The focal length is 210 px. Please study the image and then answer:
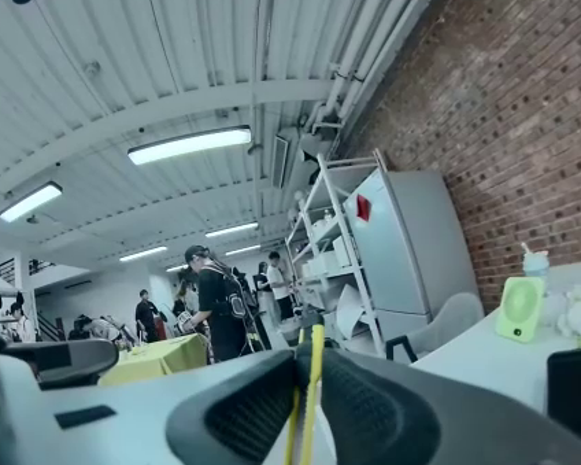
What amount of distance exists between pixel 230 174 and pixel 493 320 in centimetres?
346.8

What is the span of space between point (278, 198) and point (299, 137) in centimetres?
183.3

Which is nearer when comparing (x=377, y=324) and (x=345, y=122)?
(x=377, y=324)

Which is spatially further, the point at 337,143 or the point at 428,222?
the point at 337,143

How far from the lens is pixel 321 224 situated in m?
2.230

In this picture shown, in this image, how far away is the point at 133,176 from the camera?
99.58 inches

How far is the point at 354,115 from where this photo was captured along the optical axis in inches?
82.66

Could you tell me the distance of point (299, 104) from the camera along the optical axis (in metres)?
2.225

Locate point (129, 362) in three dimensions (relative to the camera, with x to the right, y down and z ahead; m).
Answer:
(-1.105, 0.845, 1.067)

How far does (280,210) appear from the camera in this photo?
470.1 centimetres

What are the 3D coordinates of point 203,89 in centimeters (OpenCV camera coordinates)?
(-82.7, -132.9, 169.4)

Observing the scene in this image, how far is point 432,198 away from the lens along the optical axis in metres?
1.124

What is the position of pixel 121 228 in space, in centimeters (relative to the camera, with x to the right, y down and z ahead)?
(-338.1, -12.5, 359.0)

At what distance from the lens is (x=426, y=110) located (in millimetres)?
1232

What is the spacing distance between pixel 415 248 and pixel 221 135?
1.873 meters

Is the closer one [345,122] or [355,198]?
[355,198]

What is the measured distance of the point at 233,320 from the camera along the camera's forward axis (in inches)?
59.30

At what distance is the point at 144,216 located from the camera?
3.418 meters

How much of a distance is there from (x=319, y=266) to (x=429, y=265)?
1.436 metres

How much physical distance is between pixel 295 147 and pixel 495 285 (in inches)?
99.03

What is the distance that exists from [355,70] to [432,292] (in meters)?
1.820

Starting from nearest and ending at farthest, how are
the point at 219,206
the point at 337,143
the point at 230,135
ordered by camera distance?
the point at 230,135 → the point at 337,143 → the point at 219,206

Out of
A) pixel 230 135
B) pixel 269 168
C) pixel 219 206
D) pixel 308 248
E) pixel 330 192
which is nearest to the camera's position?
pixel 330 192
